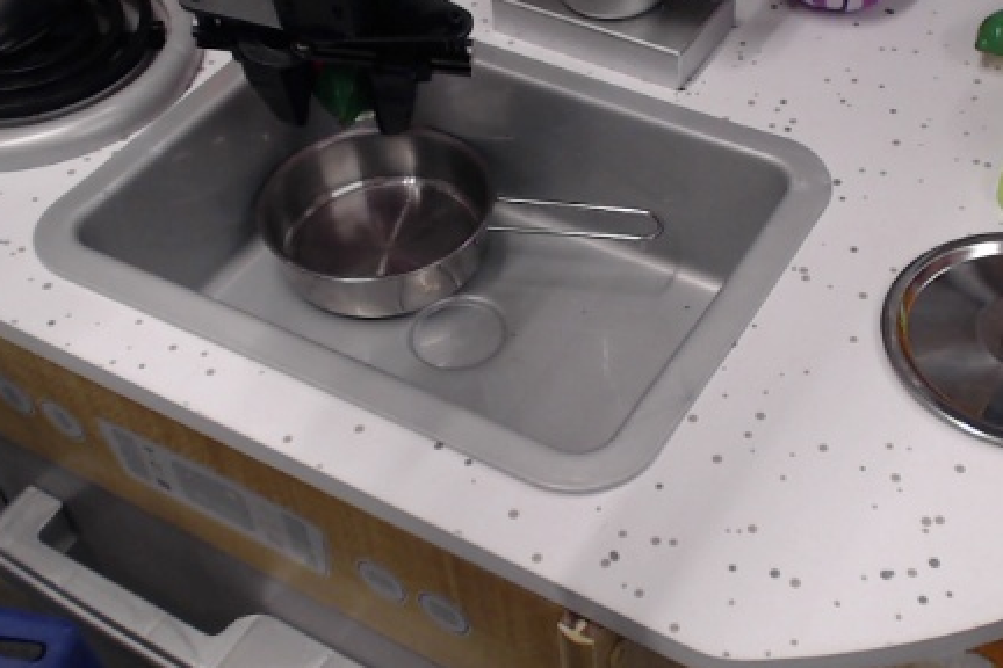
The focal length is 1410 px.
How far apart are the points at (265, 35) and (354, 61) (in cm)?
3.2
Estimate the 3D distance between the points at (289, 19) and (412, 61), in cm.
4.5
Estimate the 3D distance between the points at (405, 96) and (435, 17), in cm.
3.6
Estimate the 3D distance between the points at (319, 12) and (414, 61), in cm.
4.0
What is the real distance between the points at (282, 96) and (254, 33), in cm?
3.0
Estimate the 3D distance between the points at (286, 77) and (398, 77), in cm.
4.9
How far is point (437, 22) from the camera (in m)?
0.49
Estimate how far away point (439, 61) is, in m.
0.51
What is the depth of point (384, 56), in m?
0.51
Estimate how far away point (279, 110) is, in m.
0.54
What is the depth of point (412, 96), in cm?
51.6
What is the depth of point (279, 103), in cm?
53.0
